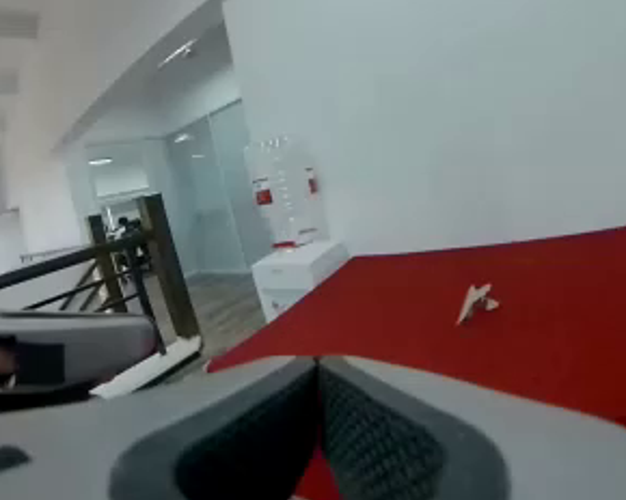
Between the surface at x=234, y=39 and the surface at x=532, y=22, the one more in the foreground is the surface at x=532, y=22.
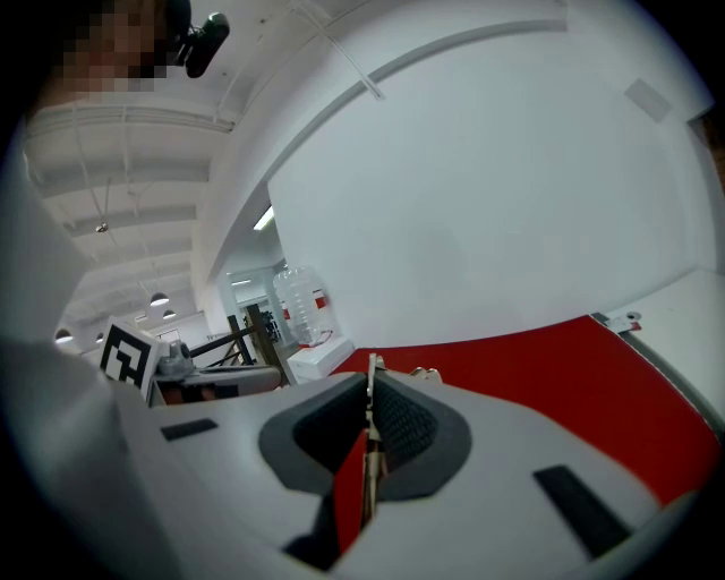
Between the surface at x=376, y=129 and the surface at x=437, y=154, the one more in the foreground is the surface at x=437, y=154.
